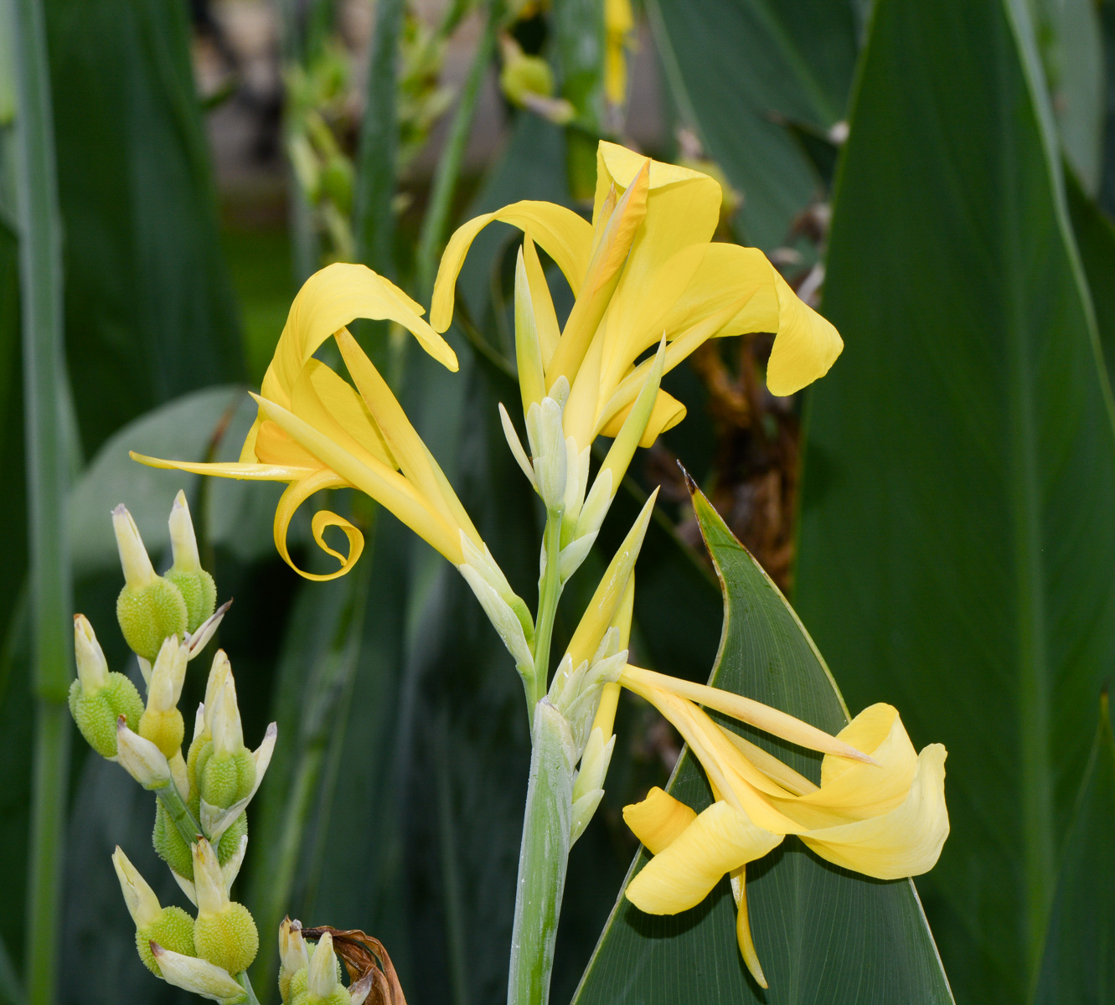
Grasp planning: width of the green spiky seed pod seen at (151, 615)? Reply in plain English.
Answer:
It's about 1.6 cm across.
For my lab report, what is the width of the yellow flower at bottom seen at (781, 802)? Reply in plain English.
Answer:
roughly 6.7 cm
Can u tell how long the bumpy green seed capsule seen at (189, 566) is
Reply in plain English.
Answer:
I'd guess 2.9 cm.
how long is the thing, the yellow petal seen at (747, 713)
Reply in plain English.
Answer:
Probably 5.7 cm.
